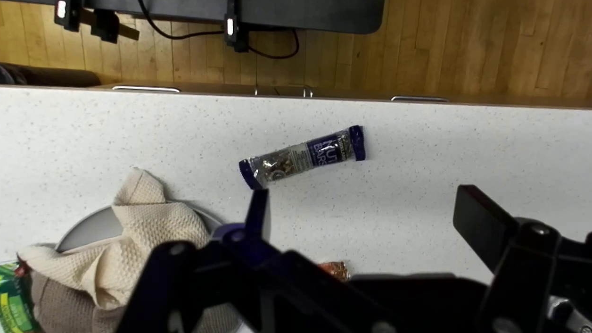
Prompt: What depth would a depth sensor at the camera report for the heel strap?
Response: I can't spot any heel strap.

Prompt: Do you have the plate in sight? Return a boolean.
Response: true

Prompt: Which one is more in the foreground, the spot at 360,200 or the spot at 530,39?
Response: the spot at 360,200

